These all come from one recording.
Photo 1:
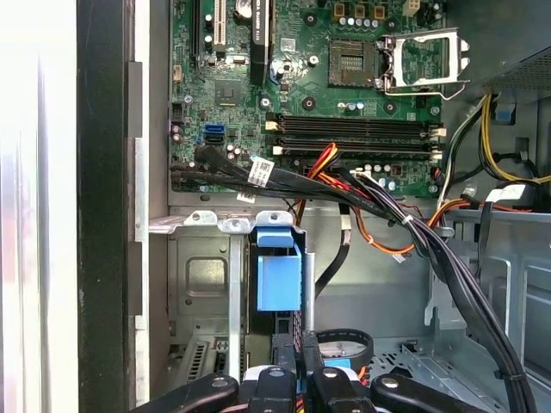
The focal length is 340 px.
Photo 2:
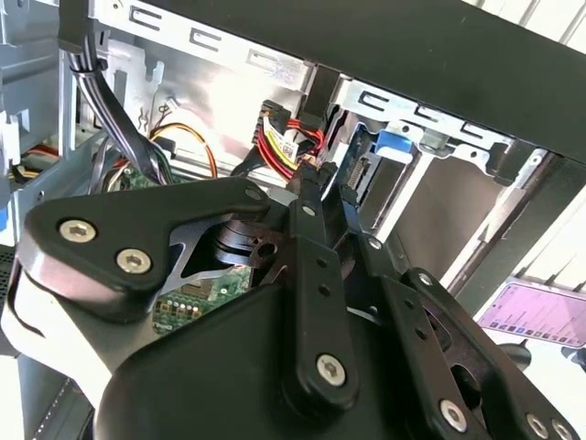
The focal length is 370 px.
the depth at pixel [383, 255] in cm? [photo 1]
33.2
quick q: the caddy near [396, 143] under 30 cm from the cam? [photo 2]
Yes
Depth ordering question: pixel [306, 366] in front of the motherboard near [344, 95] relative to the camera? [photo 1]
Yes
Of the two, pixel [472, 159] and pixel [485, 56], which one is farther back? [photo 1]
pixel [472, 159]
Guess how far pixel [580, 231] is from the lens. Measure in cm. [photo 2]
38.1
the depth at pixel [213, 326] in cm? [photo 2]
7.1
